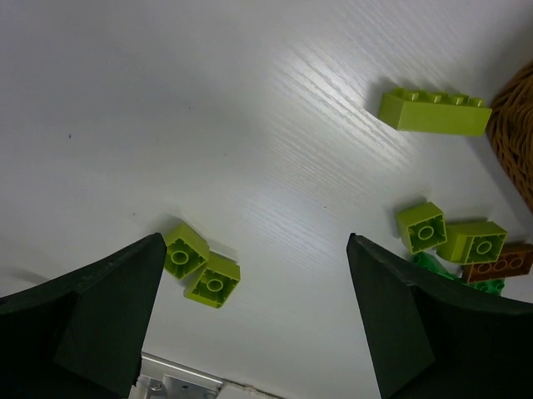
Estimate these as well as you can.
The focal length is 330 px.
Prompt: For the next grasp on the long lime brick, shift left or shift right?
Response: Right, no doubt.

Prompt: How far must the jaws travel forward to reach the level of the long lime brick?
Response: Around 0.094m forward.

